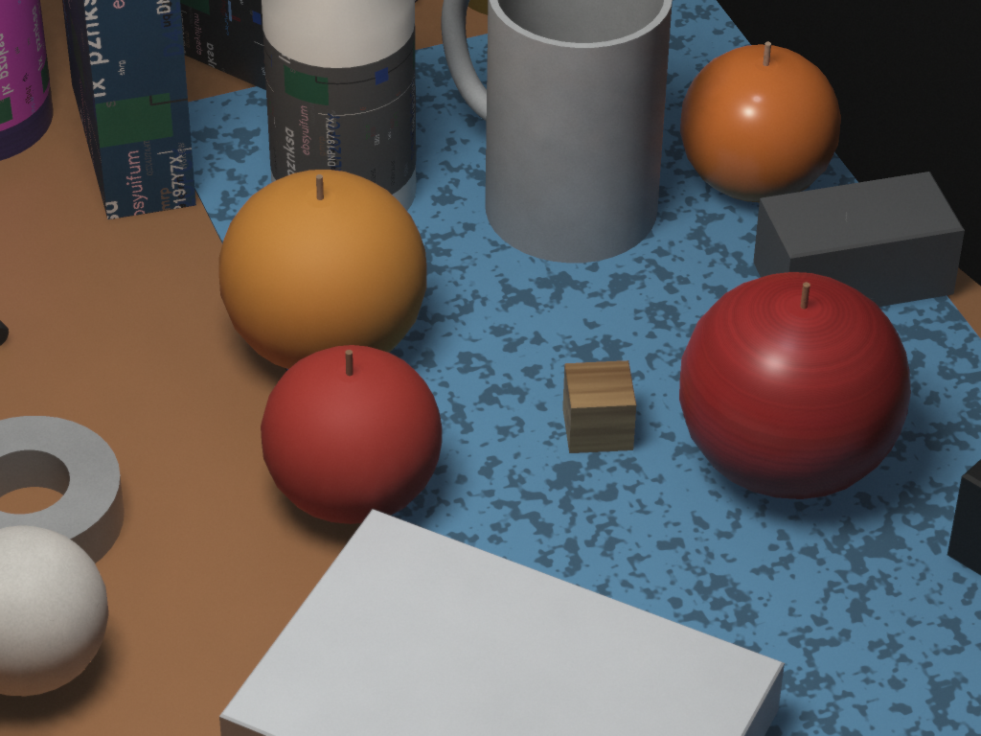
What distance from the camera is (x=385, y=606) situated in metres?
0.923

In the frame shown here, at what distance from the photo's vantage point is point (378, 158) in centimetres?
108.0

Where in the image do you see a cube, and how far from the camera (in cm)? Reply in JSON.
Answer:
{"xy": [599, 406], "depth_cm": 99.8}

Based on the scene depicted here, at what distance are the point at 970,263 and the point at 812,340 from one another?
2.416 ft

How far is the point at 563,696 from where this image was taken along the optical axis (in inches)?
35.24

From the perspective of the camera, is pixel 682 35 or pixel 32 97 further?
pixel 682 35

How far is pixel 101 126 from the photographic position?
3.530 feet

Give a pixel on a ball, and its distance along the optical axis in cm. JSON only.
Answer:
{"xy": [47, 610], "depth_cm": 89.2}

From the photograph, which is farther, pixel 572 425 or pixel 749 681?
pixel 572 425

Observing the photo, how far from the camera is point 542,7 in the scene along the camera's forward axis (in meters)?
1.085

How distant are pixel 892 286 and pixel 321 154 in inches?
8.99

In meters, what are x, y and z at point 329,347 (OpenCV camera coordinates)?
(-0.059, -0.008, 1.005)

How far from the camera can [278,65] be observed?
1057 millimetres

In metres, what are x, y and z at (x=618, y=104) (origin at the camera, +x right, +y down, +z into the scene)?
(0.049, -0.100, 1.042)

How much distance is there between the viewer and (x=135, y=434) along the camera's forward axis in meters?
1.020

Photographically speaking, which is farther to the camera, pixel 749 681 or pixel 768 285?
pixel 768 285

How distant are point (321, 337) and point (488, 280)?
0.105 metres

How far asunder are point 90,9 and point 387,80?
11.6cm

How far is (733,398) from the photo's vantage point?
954mm
